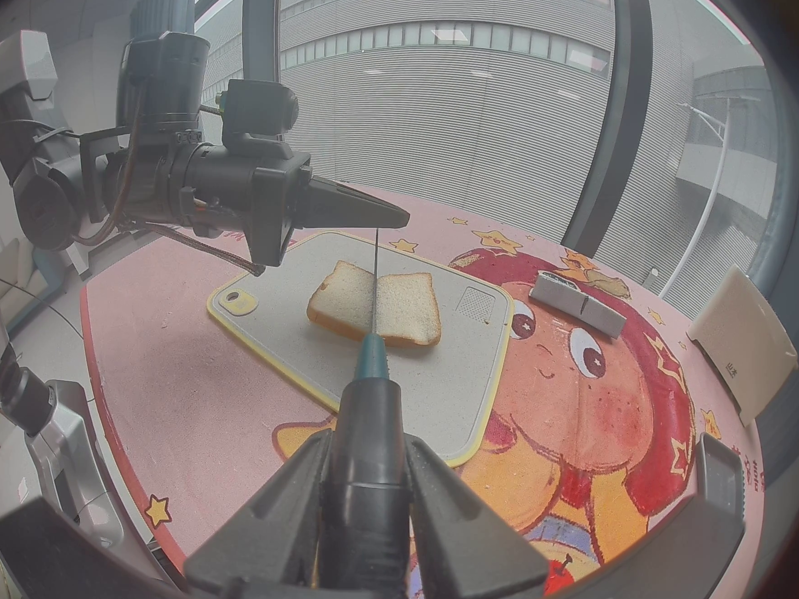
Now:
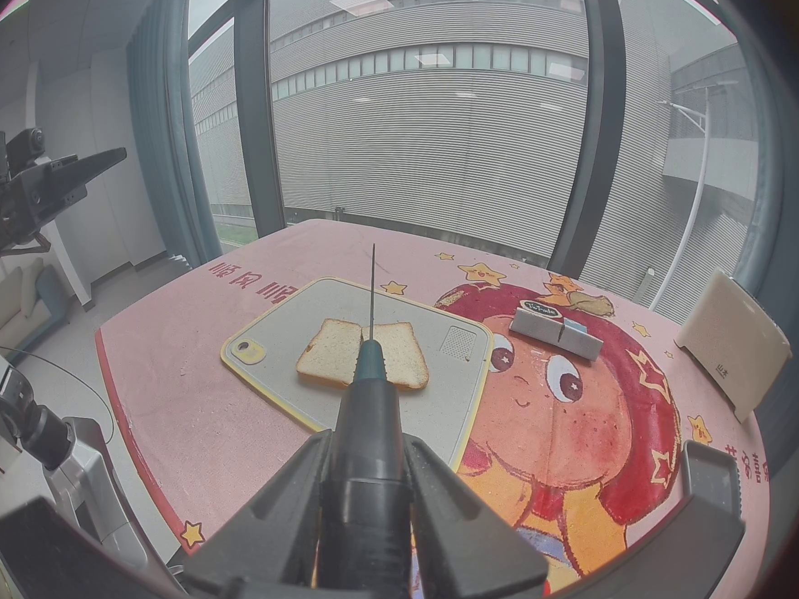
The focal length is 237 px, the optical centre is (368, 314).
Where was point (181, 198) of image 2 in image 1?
hidden
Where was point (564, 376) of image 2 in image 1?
[586, 351]
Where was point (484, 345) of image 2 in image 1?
[503, 309]
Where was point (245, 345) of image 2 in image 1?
[235, 295]
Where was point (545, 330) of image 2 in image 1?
[567, 300]
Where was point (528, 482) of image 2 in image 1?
[556, 462]
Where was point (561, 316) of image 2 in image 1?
[580, 291]
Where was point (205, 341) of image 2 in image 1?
[192, 292]
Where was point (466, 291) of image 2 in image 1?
[481, 254]
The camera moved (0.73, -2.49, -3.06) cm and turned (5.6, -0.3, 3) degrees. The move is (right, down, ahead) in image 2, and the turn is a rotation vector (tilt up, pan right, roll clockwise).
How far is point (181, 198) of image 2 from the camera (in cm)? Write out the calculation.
Match in image 1: hidden, so can't triangulate
Depth ≈ 132.0 cm
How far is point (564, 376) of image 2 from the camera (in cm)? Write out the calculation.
Match in image 1: (586, 351)
Lens distortion: too large to triangulate
Depth ≈ 20.2 cm
